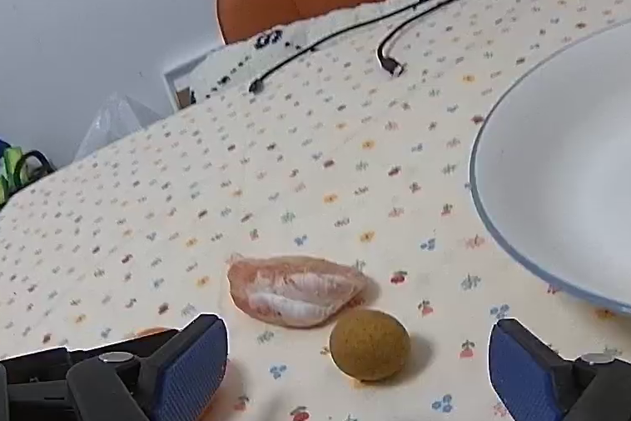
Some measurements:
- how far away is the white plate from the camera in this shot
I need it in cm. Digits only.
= 25
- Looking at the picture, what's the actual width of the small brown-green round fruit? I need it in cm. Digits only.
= 3
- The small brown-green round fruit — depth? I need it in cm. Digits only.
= 20
